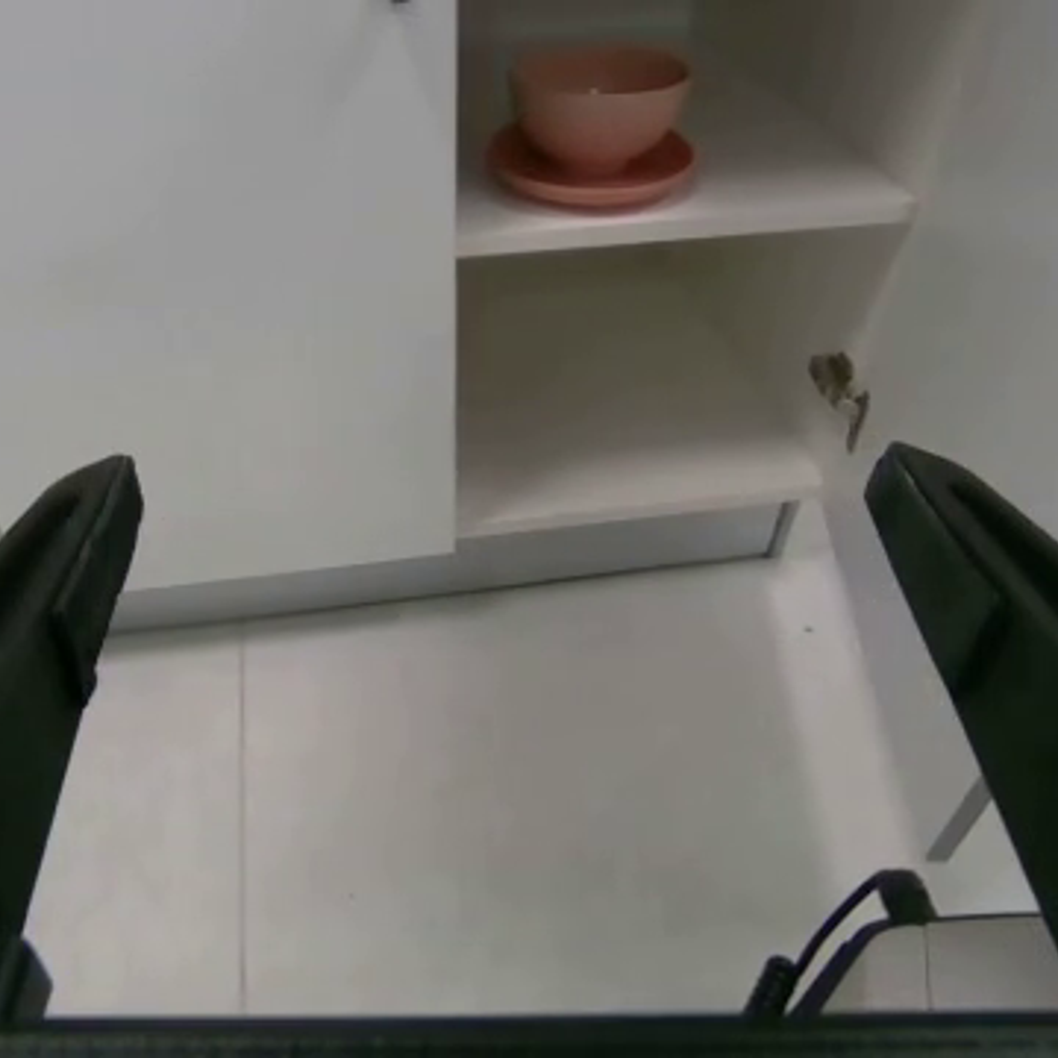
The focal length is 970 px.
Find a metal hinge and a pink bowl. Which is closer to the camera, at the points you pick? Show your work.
Metal hinge: pixel (836, 377), depth ≈ 86.9 cm
Pink bowl: pixel (586, 113), depth ≈ 71.9 cm
Depths: 71.9 < 86.9
Closer to the camera: pink bowl
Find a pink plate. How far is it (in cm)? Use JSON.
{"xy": [527, 171], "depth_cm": 74.6}
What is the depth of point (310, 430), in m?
0.769
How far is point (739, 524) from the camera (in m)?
0.983
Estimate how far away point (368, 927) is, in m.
0.729
